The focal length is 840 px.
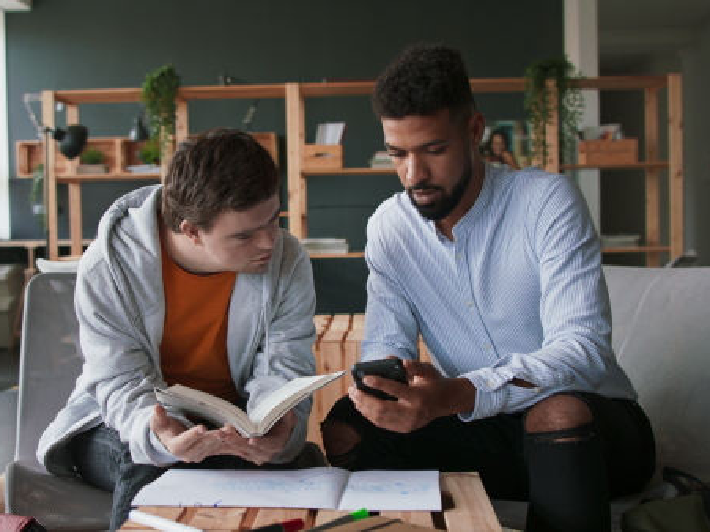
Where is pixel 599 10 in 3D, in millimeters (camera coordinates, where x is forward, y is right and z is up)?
(8636, 2482, 2605)

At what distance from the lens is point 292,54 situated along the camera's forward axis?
754 centimetres

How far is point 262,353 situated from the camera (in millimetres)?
1789

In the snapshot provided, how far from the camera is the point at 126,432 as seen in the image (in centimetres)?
157

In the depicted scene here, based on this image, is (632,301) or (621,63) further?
(621,63)

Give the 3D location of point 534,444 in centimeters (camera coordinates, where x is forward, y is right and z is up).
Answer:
(148, 31, -31)

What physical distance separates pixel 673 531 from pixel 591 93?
623cm

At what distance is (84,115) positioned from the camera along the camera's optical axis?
7.56 metres

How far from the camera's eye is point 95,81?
769 centimetres

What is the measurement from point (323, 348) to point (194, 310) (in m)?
1.08

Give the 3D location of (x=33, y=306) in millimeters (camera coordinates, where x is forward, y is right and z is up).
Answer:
(1895, -733, -92)

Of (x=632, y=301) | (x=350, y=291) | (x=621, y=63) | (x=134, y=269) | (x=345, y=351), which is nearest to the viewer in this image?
(x=134, y=269)

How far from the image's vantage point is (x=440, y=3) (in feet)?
24.5

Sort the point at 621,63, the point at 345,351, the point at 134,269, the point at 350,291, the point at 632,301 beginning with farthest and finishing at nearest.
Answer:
the point at 621,63, the point at 350,291, the point at 345,351, the point at 632,301, the point at 134,269

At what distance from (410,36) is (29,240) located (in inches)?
154

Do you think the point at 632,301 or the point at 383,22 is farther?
the point at 383,22

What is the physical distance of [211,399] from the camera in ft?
4.66

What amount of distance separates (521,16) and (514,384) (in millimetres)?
6439

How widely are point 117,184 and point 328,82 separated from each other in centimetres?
322

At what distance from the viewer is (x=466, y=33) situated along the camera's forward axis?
7440 mm

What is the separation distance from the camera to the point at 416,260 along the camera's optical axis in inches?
75.1

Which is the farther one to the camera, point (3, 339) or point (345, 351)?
point (3, 339)

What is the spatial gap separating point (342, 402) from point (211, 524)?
68cm
